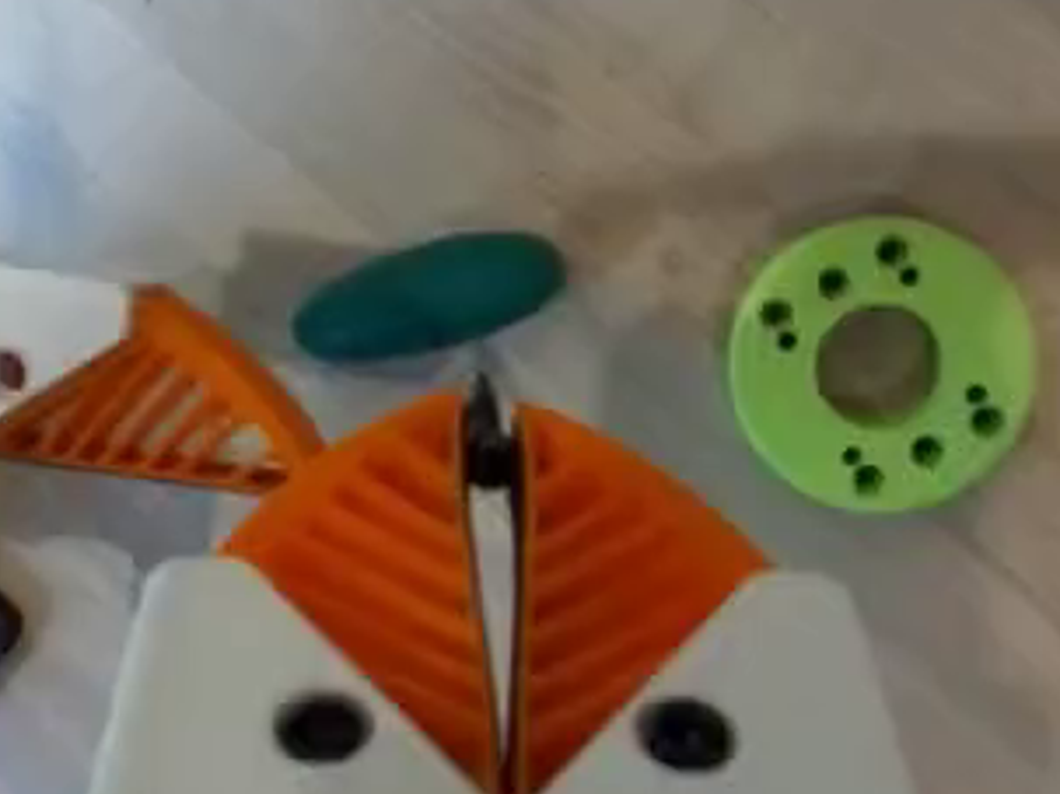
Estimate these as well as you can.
### In the real world, how wide is the lime-green disc seen at (x=879, y=463) (cm)? Roughly is fine. Tell me briefly.
9 centimetres, roughly.

### Jaw opening for the dark green vegetable seen at (x=428, y=299) (cm)? Roughly is fine. Tell me briefly.
Something like 3 centimetres.

### Need to know how long the dark green vegetable seen at (x=428, y=299) is before moving on. Measure in cm. Roughly is fine. Tell me briefly.
About 9 centimetres.

### Estimate how far the lime-green disc seen at (x=879, y=463) lies from the dark green vegetable seen at (x=428, y=299) in the physical scene. Measure in cm. Roughly is fine. Tell me briefly.
I get 15 centimetres.

